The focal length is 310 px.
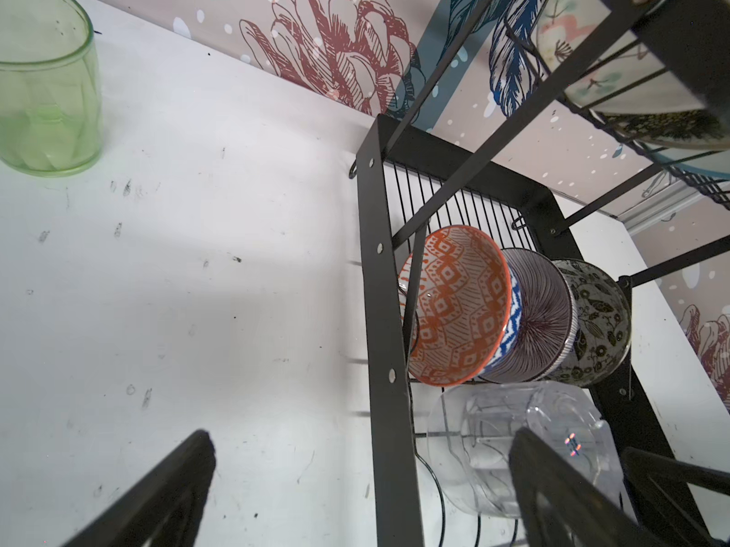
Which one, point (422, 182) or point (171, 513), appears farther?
point (422, 182)

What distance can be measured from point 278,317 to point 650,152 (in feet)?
0.890

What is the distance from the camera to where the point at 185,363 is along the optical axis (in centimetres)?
20.6

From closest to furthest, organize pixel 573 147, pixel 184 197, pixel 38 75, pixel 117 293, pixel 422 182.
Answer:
pixel 38 75
pixel 117 293
pixel 184 197
pixel 422 182
pixel 573 147

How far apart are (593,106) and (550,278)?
140mm

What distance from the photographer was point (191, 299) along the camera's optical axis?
0.739 ft

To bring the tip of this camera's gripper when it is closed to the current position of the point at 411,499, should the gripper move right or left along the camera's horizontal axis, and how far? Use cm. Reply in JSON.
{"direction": "right", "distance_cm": 2.7}

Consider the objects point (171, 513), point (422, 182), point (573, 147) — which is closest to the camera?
point (171, 513)

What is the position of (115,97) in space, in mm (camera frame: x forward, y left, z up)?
(268, 224, 147)

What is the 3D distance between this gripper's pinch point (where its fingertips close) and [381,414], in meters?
0.120

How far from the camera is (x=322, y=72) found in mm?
423

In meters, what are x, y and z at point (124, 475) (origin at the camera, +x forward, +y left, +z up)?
(0.171, 0.134, -0.105)

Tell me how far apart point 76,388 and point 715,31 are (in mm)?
315

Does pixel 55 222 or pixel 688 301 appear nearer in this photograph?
pixel 55 222

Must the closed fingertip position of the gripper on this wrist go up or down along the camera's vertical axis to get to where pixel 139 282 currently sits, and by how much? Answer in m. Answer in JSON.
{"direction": "up", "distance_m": 0.043}

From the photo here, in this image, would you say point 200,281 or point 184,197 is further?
point 184,197

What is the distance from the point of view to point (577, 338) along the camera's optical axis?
32.1cm

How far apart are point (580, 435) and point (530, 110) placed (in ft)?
0.569

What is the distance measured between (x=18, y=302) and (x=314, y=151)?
27.3cm

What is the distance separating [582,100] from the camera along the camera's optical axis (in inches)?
6.35

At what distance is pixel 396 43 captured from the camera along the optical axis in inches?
16.01

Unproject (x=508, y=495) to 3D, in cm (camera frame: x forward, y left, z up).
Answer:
(18.0, -8.2, -11.8)

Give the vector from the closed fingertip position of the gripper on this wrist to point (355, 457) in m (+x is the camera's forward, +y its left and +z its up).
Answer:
(0.134, 0.005, -0.078)

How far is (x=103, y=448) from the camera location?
17.1cm

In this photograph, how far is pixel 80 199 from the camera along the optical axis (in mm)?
220

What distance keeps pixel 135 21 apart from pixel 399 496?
0.475 m

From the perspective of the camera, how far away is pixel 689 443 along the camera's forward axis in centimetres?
43.2
